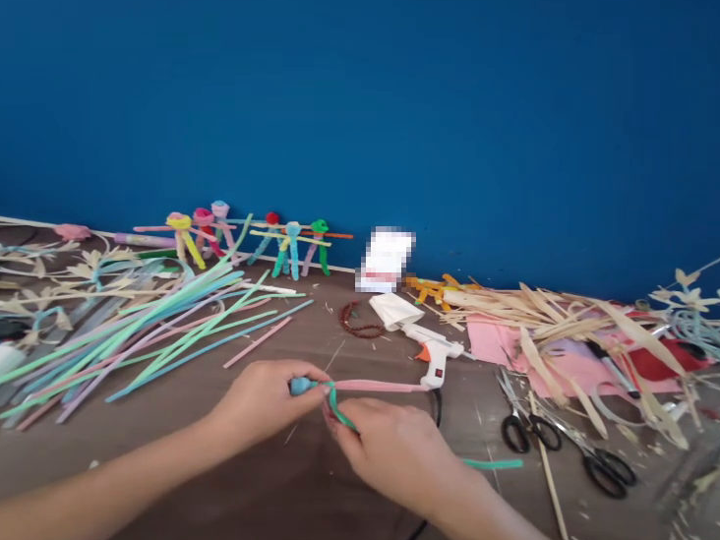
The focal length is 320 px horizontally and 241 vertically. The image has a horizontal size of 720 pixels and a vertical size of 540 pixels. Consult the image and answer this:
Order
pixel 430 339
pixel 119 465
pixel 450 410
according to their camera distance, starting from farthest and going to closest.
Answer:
pixel 430 339, pixel 450 410, pixel 119 465

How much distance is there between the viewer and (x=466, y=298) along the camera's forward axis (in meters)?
0.595

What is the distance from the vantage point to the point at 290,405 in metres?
0.264

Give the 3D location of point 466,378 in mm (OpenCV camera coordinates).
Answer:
(157, 214, 468)

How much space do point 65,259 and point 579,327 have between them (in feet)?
2.798

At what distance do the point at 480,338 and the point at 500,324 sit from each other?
64 millimetres

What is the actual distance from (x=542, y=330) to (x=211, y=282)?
1.849 ft

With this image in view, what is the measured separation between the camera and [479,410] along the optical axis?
430mm

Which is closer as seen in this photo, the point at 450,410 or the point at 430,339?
the point at 450,410

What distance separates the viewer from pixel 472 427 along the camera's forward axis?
1.340 ft

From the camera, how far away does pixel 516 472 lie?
0.376m

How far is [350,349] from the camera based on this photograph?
0.467m

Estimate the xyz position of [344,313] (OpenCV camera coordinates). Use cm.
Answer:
(-2.6, 9.5, 52.0)

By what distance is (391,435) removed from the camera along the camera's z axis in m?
0.253

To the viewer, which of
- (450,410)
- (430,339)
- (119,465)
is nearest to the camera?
(119,465)

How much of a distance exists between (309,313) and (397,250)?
0.644 ft

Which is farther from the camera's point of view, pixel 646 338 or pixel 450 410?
pixel 646 338

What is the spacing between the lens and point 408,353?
47.8 centimetres

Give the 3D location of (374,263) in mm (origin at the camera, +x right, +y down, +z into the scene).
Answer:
(25, -14, 542)

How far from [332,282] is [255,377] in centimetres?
31.8

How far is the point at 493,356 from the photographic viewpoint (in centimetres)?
50.8

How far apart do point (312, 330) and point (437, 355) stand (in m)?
0.192
